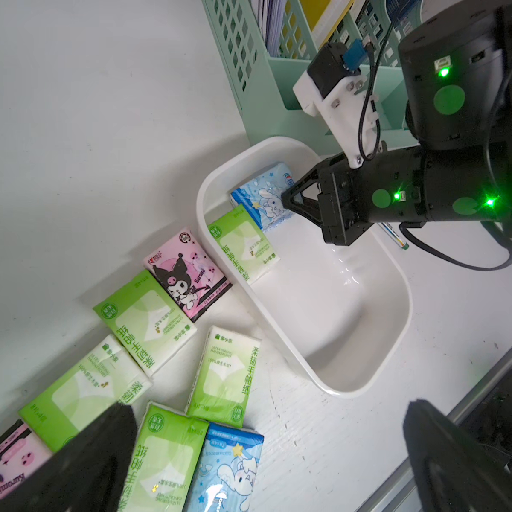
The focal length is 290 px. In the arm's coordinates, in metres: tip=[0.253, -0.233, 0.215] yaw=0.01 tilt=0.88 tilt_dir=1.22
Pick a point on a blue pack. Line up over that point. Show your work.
Blue pack: at (221, 489)
Spot straight below the gripper: (186, 380)
Offset right in the image ~ 0.031 m
Offset up in the image ~ -0.078 m
Image right, in the arm's axes = (cos(yaw), sin(yaw)) = (cos(0.01), sin(0.01)) = (1.000, 0.010)
Image up, in the arm's axes = (-sin(yaw), cos(yaw)) = (-0.010, 1.000)
Move = offset right * image right + offset up * image up = 0.031 * (1.000, 0.010) + (-0.078) * (-0.010, 1.000) = (0.032, -0.078) m
Goal = tip + move = (0.253, -0.233) + (0.032, -0.078) = (0.285, -0.311) m
Distance to move = sqrt(0.032**2 + (-0.078)**2) = 0.084 m
Lined up to begin with (within 0.02 m)? 0.084 >= 0.02, so no
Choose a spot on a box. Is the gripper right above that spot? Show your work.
Box: at (218, 400)
Spot straight below the gripper: (186, 380)
Offset right in the image ~ 0.025 m
Offset up in the image ~ -0.015 m
Image right, in the arm's axes = (cos(yaw), sin(yaw)) = (cos(0.01), sin(0.01)) = (1.000, 0.010)
Image up, in the arm's axes = (-sin(yaw), cos(yaw)) = (-0.010, 1.000)
Move = offset right * image right + offset up * image up = 0.025 * (1.000, 0.010) + (-0.015) * (-0.010, 1.000) = (0.025, -0.015) m
Goal = tip + move = (0.253, -0.233) + (0.025, -0.015) = (0.278, -0.248) m
Distance to move = sqrt(0.025**2 + (-0.015)**2) = 0.029 m
Lined up (within 0.02 m)? 0.029 >= 0.02, so no
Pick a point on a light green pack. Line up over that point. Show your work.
Light green pack: at (153, 327)
Spot straight below the gripper: (186, 380)
Offset right in the image ~ -0.036 m
Offset up in the image ~ 0.041 m
Image right, in the arm's axes = (cos(yaw), sin(yaw)) = (cos(0.01), sin(0.01)) = (1.000, 0.010)
Image up, in the arm's axes = (-sin(yaw), cos(yaw)) = (-0.010, 1.000)
Move = offset right * image right + offset up * image up = -0.036 * (1.000, 0.010) + 0.041 * (-0.010, 1.000) = (-0.036, 0.041) m
Goal = tip + move = (0.253, -0.233) + (-0.036, 0.041) = (0.217, -0.192) m
Distance to move = sqrt((-0.036)**2 + 0.041**2) = 0.055 m
Lined up to begin with (within 0.02 m)? 0.055 >= 0.02, so no
